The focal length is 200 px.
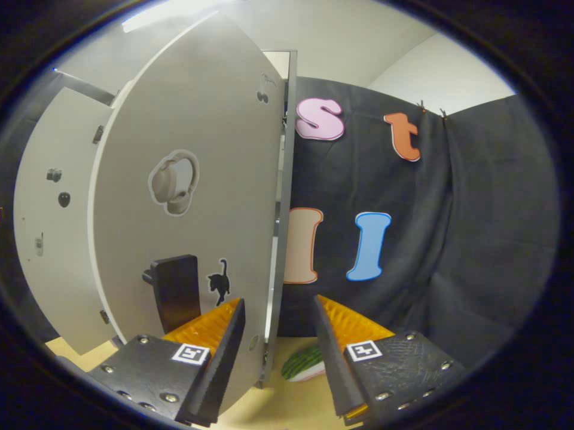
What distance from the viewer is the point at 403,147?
0.694 meters

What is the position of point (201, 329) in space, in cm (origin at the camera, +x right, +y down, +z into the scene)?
(-5.0, 7.8, 8.7)

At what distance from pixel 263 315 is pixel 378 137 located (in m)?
0.817

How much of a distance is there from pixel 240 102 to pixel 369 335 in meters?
0.282

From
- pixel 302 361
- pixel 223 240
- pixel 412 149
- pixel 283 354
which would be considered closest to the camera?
pixel 223 240

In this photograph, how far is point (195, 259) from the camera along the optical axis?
11.4 cm

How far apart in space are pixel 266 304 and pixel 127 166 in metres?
0.312

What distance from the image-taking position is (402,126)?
2.280 feet

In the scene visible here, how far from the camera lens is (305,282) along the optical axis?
68.6cm

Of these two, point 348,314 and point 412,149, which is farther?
point 412,149

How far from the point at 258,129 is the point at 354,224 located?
557mm

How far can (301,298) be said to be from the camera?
0.690 m

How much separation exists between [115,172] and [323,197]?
64.0cm

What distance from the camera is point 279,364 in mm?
487

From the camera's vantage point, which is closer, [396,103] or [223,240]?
[223,240]

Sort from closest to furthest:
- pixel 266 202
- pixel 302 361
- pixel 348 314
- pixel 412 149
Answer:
pixel 348 314, pixel 266 202, pixel 302 361, pixel 412 149

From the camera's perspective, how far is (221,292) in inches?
7.52

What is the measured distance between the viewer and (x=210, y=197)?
0.180 metres

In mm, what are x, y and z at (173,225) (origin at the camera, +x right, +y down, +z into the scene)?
(-93, 9, 139)

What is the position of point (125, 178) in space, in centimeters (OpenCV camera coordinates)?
(-10.5, -2.9, 9.0)

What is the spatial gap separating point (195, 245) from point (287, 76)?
0.395m

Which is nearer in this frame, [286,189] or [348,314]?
[348,314]

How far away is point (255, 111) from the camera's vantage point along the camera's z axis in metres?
0.233
